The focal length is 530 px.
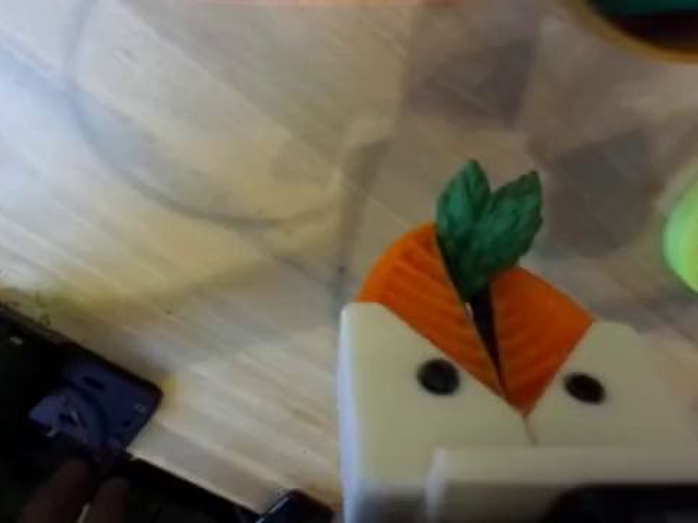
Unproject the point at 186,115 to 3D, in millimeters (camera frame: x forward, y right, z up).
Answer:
(281, -87, 78)

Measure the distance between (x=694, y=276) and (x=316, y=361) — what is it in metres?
0.228

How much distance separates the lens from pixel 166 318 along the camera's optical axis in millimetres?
333

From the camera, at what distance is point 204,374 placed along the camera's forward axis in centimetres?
35.1

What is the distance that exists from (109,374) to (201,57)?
208 millimetres

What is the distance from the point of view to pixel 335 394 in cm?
36.2

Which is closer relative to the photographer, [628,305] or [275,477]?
[628,305]

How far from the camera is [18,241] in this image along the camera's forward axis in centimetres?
30.8

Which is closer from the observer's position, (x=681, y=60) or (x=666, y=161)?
(x=681, y=60)

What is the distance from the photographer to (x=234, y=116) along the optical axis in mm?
283

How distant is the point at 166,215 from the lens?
0.998ft

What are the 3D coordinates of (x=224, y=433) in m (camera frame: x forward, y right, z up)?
(0.372, -0.089, -0.123)

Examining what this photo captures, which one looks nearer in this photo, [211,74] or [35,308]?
[211,74]

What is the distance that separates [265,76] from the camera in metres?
0.275

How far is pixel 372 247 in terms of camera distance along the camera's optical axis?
1.042 ft

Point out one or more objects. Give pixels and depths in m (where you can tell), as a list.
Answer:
- vegetable (486, 231)
- worktop (150, 218): 0.305 m

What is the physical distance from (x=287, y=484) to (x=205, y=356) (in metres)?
0.125

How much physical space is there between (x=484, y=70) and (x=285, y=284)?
164mm
